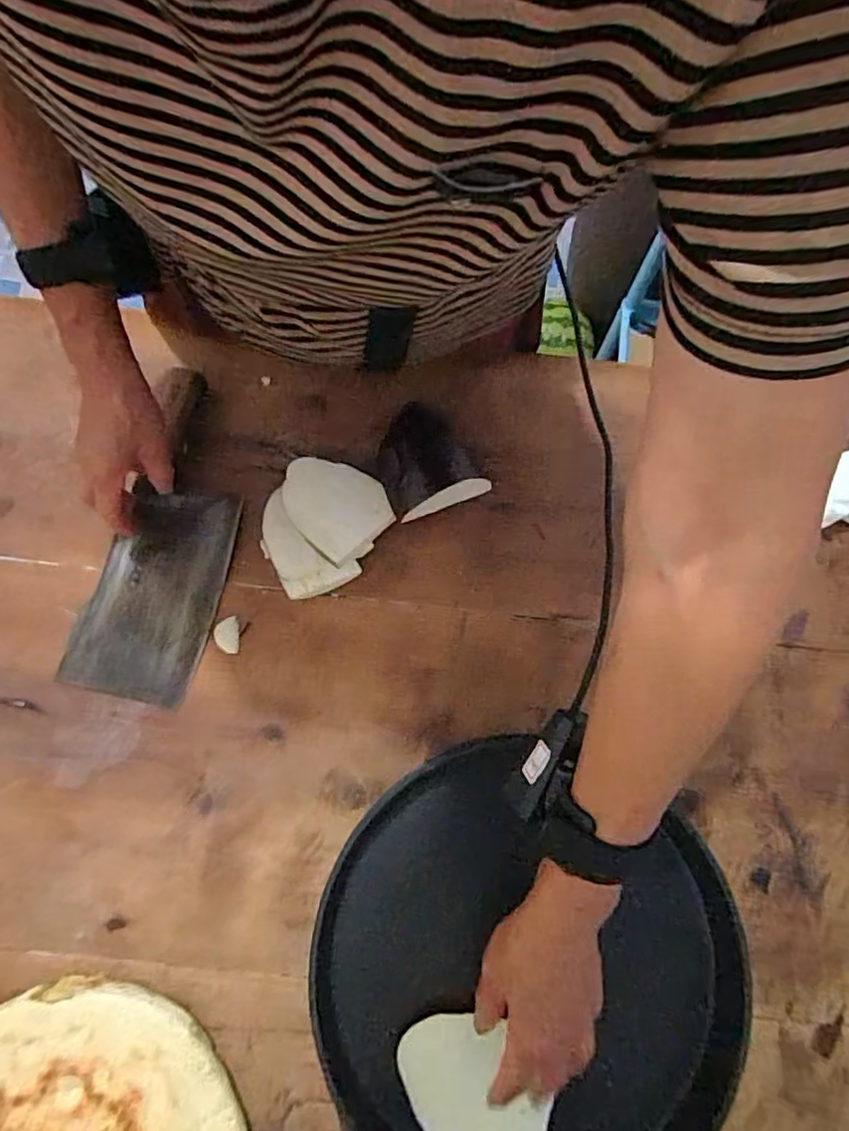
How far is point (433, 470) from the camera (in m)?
0.564
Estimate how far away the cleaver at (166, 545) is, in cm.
55.4
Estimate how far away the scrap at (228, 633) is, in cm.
53.7
